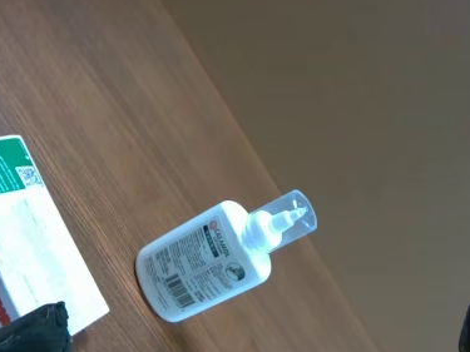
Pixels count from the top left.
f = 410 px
From the fingertips, how far forward (along the gripper axis) is the white box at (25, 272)?
9.5 cm

I need to center on the white box. Shift left or right?
left

